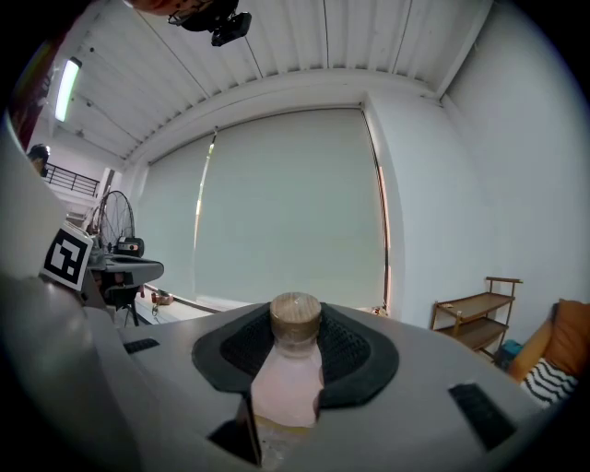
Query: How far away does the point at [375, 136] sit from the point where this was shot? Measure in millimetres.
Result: 1027 millimetres
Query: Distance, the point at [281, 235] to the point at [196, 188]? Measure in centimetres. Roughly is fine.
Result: 117 centimetres
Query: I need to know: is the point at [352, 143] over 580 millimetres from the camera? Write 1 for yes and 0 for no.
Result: 1
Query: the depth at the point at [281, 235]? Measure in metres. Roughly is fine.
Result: 1.11 metres
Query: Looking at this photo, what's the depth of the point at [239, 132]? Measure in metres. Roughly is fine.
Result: 1.35 metres
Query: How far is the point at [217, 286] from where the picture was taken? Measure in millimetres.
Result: 1159 millimetres
